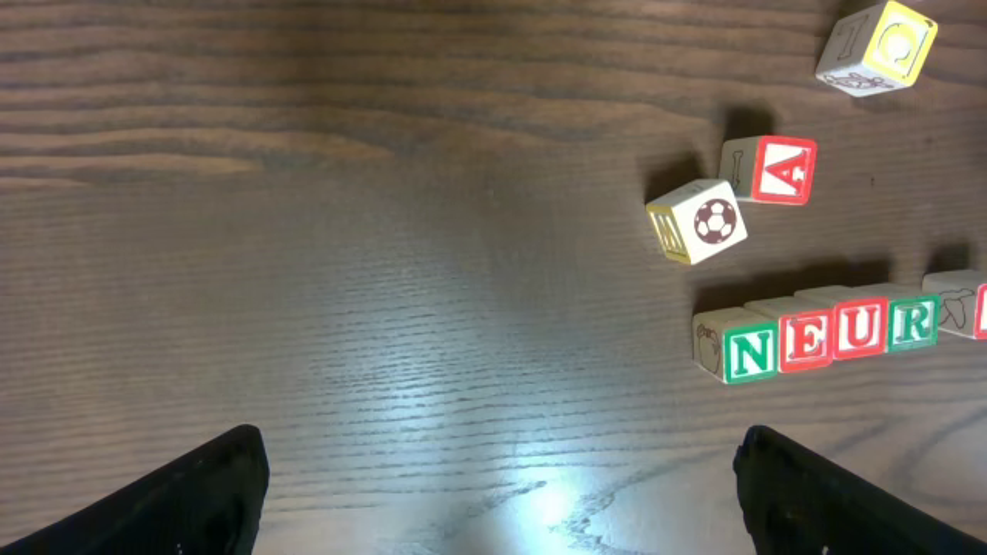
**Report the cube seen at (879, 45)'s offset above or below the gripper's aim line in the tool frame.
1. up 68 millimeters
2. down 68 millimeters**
1

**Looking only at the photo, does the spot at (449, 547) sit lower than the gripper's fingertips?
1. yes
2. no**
1

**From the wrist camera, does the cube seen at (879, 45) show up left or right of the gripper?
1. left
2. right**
2

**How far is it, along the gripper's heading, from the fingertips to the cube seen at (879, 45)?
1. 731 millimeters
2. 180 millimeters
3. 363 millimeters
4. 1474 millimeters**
2

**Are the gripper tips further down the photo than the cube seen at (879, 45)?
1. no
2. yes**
2

